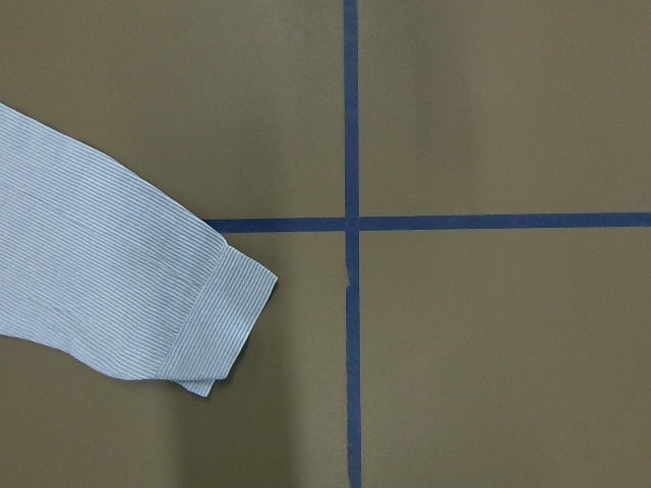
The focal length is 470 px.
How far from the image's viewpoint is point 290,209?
33.0 cm

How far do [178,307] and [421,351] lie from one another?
17.2cm

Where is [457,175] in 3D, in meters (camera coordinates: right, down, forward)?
(0.090, -0.047, 0.326)

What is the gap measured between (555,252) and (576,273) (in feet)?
0.067

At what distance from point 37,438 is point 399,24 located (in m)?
0.392

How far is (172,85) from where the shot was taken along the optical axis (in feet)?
1.090

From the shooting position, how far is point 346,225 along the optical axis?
329mm

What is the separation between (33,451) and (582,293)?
0.407 metres

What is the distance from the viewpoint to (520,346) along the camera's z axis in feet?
1.076

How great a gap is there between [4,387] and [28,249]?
0.102 meters

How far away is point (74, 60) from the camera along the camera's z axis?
1.101 ft

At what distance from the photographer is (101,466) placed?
0.338 meters

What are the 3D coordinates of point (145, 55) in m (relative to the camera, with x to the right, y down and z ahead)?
(-0.128, -0.133, 0.333)

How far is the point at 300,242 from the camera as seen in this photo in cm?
33.1

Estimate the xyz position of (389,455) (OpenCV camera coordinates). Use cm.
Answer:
(4.4, 15.1, 33.2)

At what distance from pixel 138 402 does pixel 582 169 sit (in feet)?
1.154

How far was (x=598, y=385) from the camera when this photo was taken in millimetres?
327

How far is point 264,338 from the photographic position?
1.092ft
